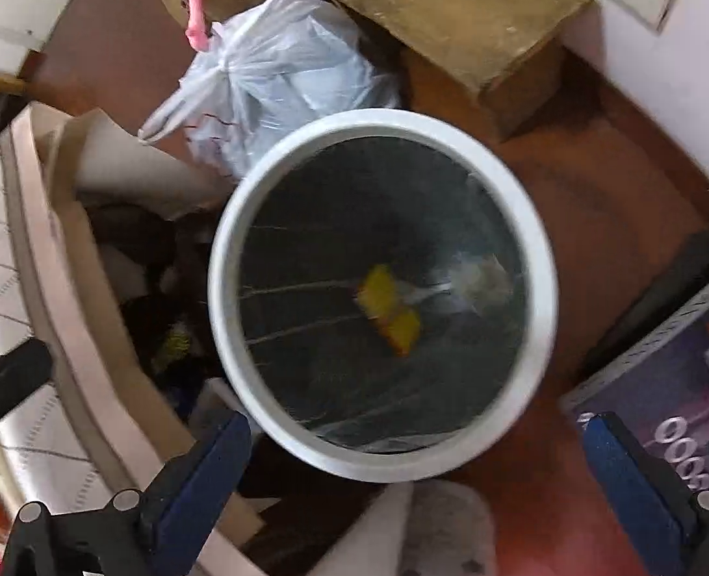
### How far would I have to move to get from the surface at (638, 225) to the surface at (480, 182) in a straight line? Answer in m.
My estimate is 0.310 meters.

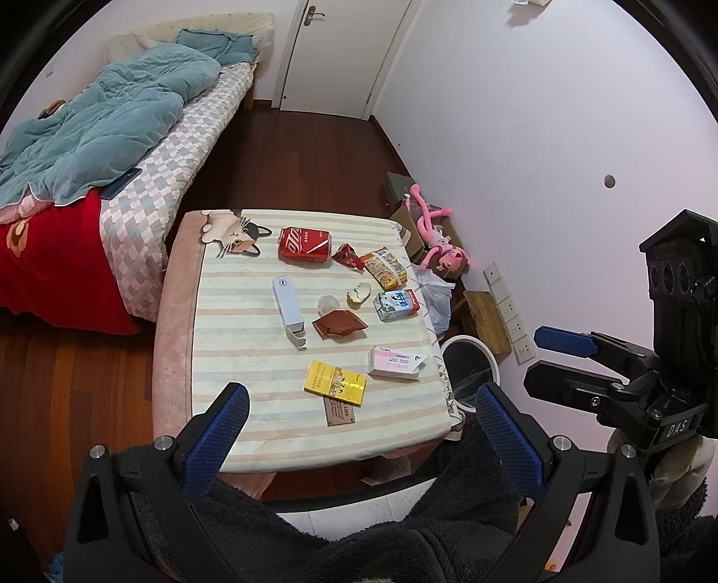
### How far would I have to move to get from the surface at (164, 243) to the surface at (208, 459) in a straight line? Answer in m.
My estimate is 0.647 meters.

